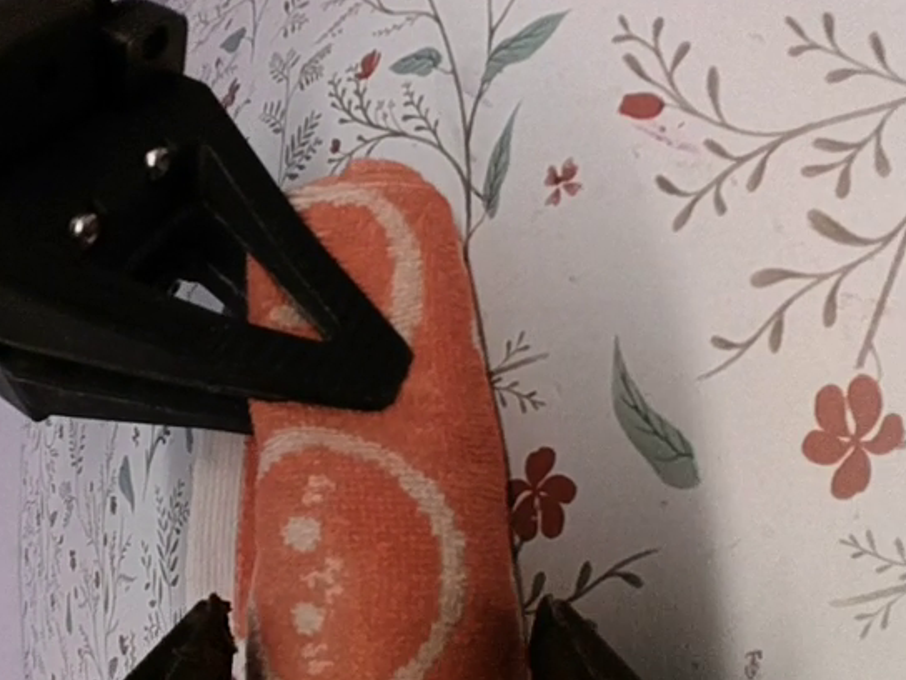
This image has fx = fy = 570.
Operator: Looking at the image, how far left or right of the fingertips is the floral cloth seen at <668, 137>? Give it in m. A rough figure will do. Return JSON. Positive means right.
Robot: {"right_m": 0.06}
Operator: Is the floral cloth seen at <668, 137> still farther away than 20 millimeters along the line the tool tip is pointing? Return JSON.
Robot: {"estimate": true}
